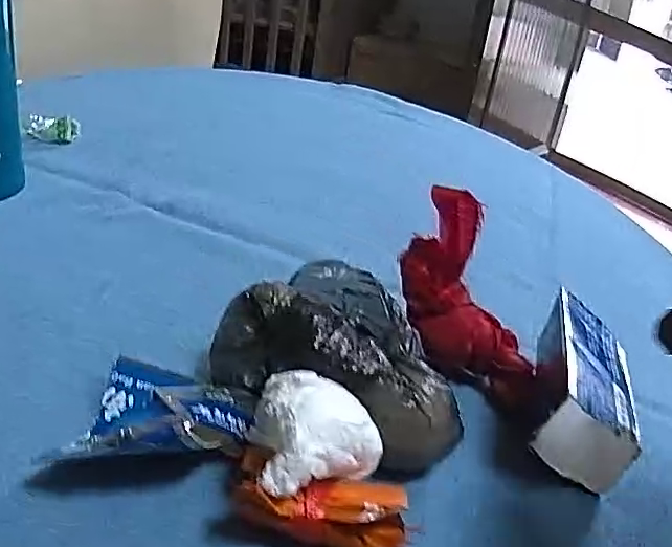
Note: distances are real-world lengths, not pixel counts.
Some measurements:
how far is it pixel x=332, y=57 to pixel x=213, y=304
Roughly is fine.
2.02 m.
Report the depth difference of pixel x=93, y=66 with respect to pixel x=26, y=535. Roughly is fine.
0.59 m.
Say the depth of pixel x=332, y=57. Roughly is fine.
2.21 m.
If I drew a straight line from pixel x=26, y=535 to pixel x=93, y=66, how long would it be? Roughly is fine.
0.73 m.
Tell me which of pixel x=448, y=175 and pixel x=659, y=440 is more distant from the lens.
Pixel x=448, y=175.
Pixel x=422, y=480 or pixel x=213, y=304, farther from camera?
Pixel x=213, y=304.
